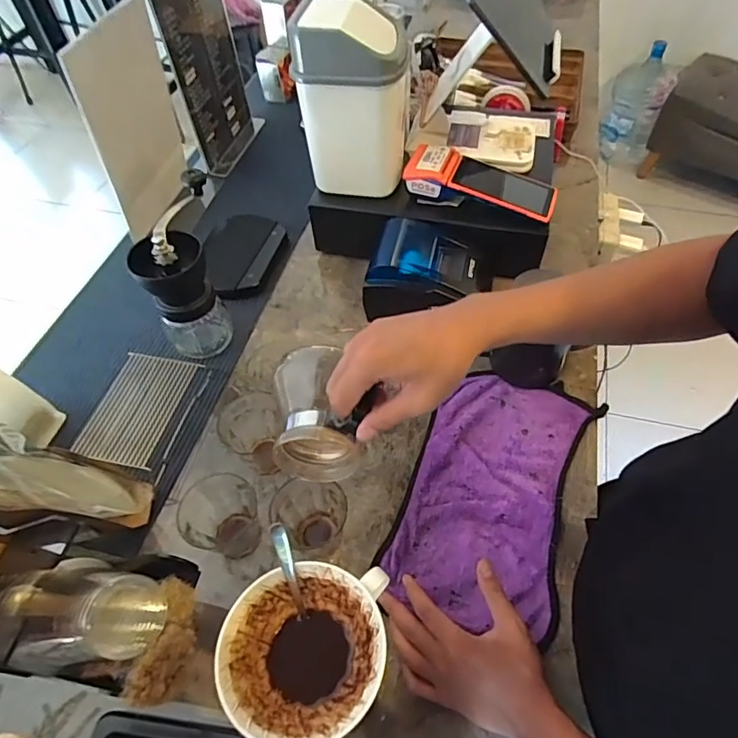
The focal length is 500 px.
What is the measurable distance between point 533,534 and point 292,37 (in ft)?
2.102

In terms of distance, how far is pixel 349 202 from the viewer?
76.4 cm

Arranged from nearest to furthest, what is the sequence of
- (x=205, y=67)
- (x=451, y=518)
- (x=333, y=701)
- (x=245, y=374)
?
(x=333, y=701) < (x=451, y=518) < (x=245, y=374) < (x=205, y=67)

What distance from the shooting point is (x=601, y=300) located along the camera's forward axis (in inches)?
15.19

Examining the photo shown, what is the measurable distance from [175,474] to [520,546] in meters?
0.415

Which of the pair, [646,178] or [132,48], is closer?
[132,48]

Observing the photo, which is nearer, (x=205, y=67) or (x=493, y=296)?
(x=493, y=296)

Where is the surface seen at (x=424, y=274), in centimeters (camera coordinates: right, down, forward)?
(7.5, -12.6, 67.7)

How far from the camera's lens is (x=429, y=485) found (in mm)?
589

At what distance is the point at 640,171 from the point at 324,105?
7.575ft

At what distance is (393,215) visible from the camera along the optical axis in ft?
2.466

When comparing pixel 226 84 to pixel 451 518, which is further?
pixel 226 84

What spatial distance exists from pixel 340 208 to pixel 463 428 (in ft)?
1.253

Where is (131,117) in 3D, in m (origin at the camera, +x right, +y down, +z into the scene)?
(-0.463, -0.493, 1.027)

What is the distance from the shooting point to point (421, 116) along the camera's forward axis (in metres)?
0.832

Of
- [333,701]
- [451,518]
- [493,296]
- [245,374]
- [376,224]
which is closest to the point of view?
[333,701]

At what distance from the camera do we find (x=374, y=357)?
0.382m

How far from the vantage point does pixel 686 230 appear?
7.715 feet

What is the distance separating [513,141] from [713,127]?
1.902m

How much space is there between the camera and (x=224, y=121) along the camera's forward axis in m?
0.998

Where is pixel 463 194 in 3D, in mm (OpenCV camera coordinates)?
(137, -252, 725)

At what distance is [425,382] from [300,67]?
0.464m

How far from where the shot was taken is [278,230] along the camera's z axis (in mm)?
846
